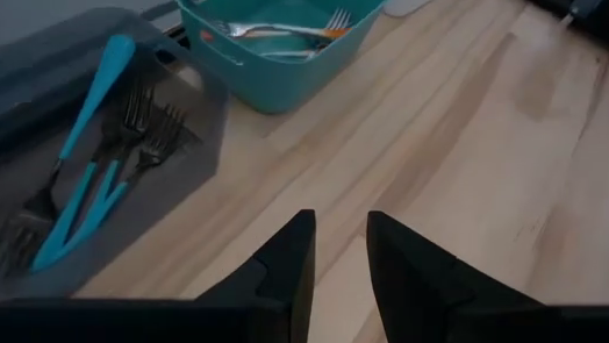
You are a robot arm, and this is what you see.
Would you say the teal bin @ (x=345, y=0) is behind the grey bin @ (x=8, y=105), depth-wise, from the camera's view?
yes
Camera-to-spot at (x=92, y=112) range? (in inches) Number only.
11.3
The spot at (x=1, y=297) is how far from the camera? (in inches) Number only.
9.3
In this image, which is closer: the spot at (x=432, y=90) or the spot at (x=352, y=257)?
spot at (x=352, y=257)
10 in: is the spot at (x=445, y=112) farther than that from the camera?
yes
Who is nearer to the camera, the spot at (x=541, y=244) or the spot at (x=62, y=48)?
spot at (x=62, y=48)
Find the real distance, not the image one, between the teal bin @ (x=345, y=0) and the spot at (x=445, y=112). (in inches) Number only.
6.8
